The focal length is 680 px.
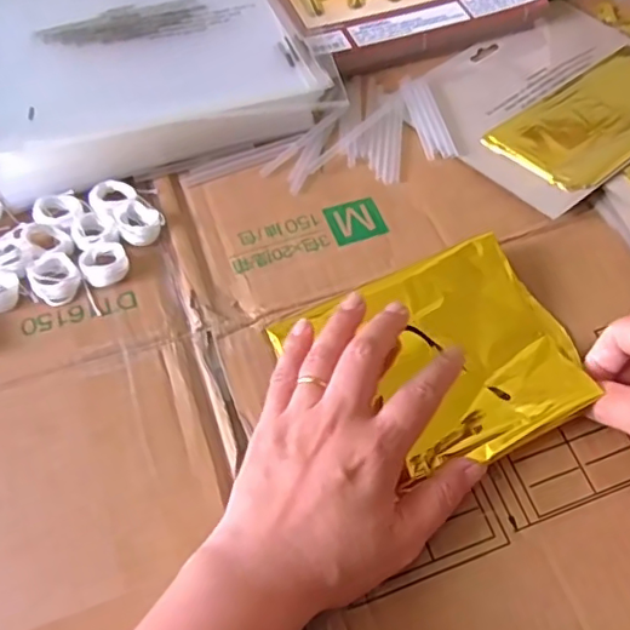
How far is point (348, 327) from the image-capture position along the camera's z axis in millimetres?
344

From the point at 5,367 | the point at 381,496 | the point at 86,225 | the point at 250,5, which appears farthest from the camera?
the point at 250,5

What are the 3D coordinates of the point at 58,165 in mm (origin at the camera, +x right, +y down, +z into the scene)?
(-157, -92, 442)

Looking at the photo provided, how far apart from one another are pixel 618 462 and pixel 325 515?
0.524 feet

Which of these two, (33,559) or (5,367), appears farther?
(5,367)

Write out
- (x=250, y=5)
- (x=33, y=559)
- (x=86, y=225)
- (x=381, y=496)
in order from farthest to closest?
(x=250, y=5), (x=86, y=225), (x=33, y=559), (x=381, y=496)

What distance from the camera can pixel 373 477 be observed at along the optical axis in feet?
0.96

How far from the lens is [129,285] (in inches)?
16.41

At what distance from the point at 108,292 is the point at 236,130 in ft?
0.46

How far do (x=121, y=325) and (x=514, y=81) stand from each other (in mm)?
319

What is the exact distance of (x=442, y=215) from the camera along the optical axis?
427mm

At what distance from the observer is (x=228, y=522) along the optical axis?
29.2 centimetres

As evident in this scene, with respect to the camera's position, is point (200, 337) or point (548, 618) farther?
point (200, 337)

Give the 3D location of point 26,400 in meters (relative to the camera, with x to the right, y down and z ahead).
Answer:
(-0.151, 0.045, 0.371)

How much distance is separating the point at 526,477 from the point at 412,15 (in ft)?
1.19

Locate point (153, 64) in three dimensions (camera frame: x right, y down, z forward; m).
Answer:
(-0.110, -0.172, 0.492)

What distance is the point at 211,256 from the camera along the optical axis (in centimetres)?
42.5

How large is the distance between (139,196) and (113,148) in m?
0.03

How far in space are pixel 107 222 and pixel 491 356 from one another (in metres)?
0.25

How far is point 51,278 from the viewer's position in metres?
0.41

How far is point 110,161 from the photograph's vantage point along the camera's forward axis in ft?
1.49

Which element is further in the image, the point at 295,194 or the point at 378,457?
the point at 295,194

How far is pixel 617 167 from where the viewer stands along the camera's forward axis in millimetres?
419
